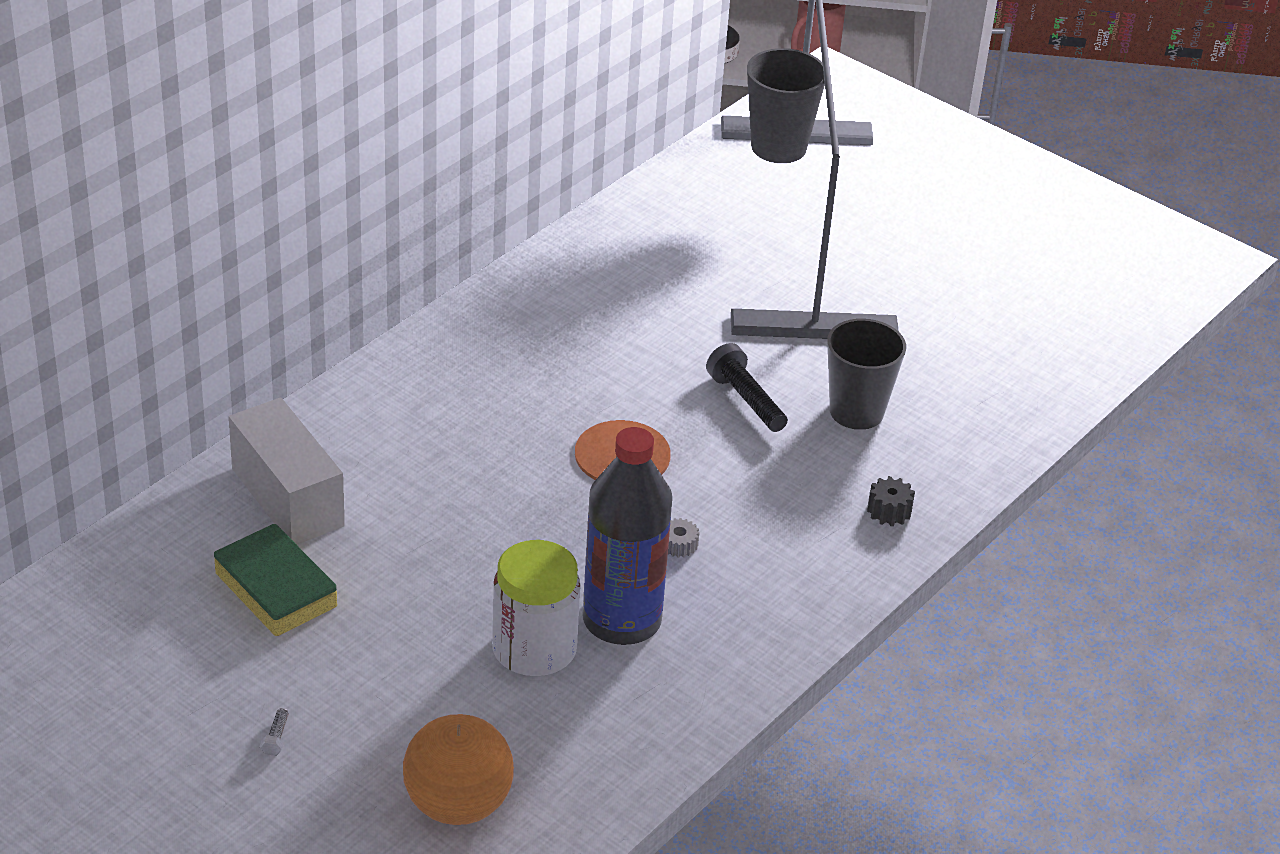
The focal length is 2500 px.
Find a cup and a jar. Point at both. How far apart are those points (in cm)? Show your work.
Cup: pixel (783, 102), depth ~ 238.7 cm
Jar: pixel (536, 608), depth ~ 198.4 cm
Gap in the image plane ~ 50.3 cm
Depth gap = 238.7 - 198.4 = 40.3 cm
Distance = sqrt(gap in the image plane**2 + depth gap**2) = sqrt(50.3**2 + 40.3**2) = 64.5 cm
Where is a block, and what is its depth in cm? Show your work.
Pixel: (287, 470)
Edge pixels: (241, 411), (333, 530)
Size in pixels = sqrt((333 - 241)**2 + (530 - 411)**2) = 150 px
Actual size ~ 13.3 cm
Distance from the camera = focal length * actual size / size in pixels = 2500 * 13.3 / 150 = 221.7 cm
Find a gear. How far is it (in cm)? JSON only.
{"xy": [683, 538], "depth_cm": 214.9}
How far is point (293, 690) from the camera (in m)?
2.01
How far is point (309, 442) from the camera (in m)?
2.15
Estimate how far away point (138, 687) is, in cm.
200.5
